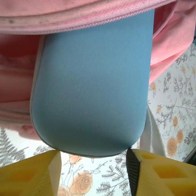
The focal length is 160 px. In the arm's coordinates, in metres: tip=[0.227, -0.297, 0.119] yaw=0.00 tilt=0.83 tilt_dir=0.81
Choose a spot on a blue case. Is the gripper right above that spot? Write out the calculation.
Blue case: at (90, 81)
Spot straight below the gripper: (95, 156)
Offset right in the image ≈ -0.009 m
Offset up in the image ≈ 0.042 m
Image right, in the arm's axes = (cos(yaw), sin(yaw)) = (cos(0.00), sin(0.00)) = (1.000, 0.000)
Image up, in the arm's axes = (-sin(yaw), cos(yaw)) = (0.000, 1.000)
Move = offset right × image right + offset up × image up = -0.009 × (1.000, 0.000) + 0.042 × (0.000, 1.000) = (-0.009, 0.042) m
Target = tip + move = (0.227, -0.297) + (-0.009, 0.042) = (0.218, -0.255) m
Distance to move = √((-0.009)² + 0.042²) = 0.043 m
Lined up (within 0.02 m)? 0.043 ≥ 0.02, so no
